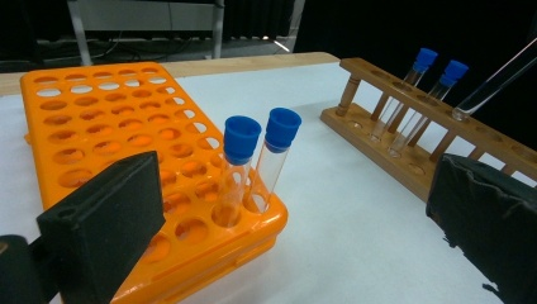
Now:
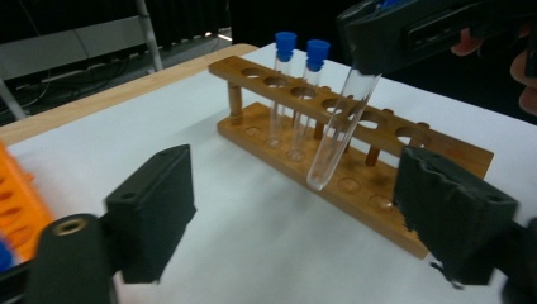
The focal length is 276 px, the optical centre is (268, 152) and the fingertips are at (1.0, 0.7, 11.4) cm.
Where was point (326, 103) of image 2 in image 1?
[446, 114]
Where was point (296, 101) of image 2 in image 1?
[425, 107]
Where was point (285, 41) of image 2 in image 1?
[428, 55]
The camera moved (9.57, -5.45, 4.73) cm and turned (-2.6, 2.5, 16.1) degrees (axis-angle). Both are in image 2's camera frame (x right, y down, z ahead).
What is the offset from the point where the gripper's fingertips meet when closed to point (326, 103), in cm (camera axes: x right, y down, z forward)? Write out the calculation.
Same point in image 1: (446, 114)
Lens distortion: small
Corrected for the turn = (446, 114) rotated by (2.6, -2.5, -16.1) degrees = (413, 57)
Shift in x = 413 - 326 = 87 px
Pixels from centre = 413 - 268 = 145 px
Depth = (focal length × move right - pixels from centre × move ahead) / shift = (276 × 9.57 - 145 × 4.73) / 87 = (2641.32 - 685.85) / 87 = 1955.47 / 87 = 22.5 cm
Right of the camera = (x - centre x) × depth / focal length = (326 - 268) × 22.5 / 276 = 4.7 cm
Down from the camera = (y - centre y) × depth / focal length = (103 - 152) × 22.5 / 276 = -4.0 cm
Offset = (right, down, depth) - fingertips = (4.7, -4.0, 22.5) - (1.0, 0.7, 11.4) = (3.7, -4.7, 11.1) cm
Would the fingertips close on that exact spot? no
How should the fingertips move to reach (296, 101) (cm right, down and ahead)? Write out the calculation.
Same point in image 1: (425, 107)
Lens distortion: small
Corrected for the turn = (425, 107) rotated by (2.6, -2.5, -16.1) degrees = (391, 55)
Shift in x = 391 - 296 = 95 px
Pixels from centre = 391 - 268 = 123 px
Depth = (focal length × move right - pixels from centre × move ahead) / shift = (276 × 9.57 - 123 × 4.73) / 95 = (2641.32 - 581.79) / 95 = 2059.53 / 95 = 21.7 cm
Right of the camera = (x - centre x) × depth / focal length = (296 - 268) × 21.7 / 276 = 2.2 cm
Down from the camera = (y - centre y) × depth / focal length = (101 - 152) × 21.7 / 276 = -4.0 cm
Offset = (right, down, depth) - fingertips = (2.2, -4.0, 21.7) - (1.0, 0.7, 11.4) = (1.2, -4.7, 10.3) cm
Would the fingertips close on that exact spot? no
